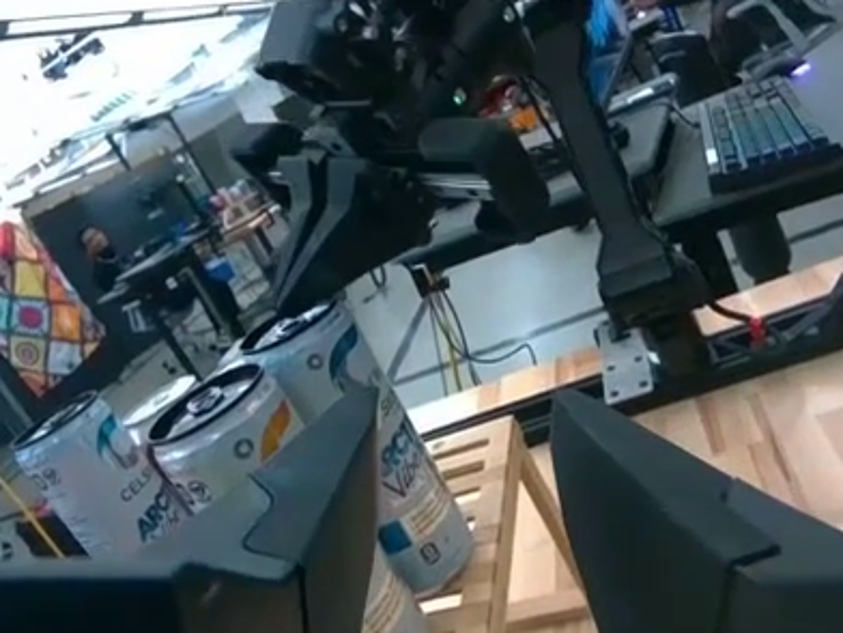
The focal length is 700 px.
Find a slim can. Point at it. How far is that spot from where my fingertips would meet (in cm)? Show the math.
Where the fingertips would meet: at (468, 419), depth: about 11.0 cm
Slim can: at (222, 429), depth: about 26.6 cm
Forward = object depth - fingertip depth = 26.6 - 11.0 = 15.6 cm
Right of the fingertips: about -7.9 cm
Down from the fingertips: about 3.1 cm
Straight-line distance = sqrt(forward^2 + right^2 + down^2) = sqrt(15.6^2 + (-7.9)^2 + 3.1^2) = 17.8 cm
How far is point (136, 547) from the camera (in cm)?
40.3
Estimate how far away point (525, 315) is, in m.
3.02
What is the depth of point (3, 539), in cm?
366.3
